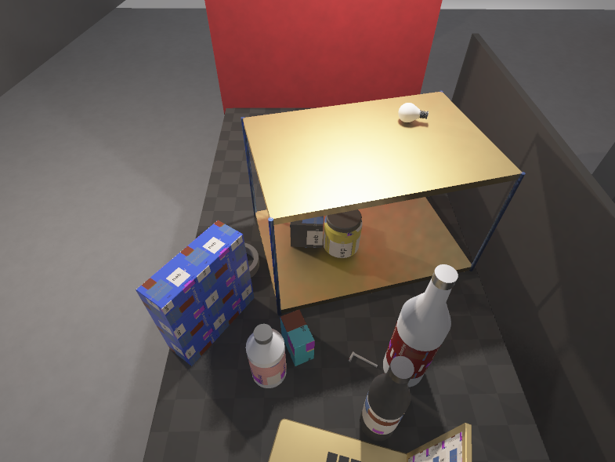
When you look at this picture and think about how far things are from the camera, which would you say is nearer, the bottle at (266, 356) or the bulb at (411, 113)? the bottle
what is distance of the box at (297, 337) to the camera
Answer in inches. 27.0 inches
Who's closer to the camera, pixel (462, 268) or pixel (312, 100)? pixel (462, 268)
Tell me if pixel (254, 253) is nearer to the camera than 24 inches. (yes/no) no
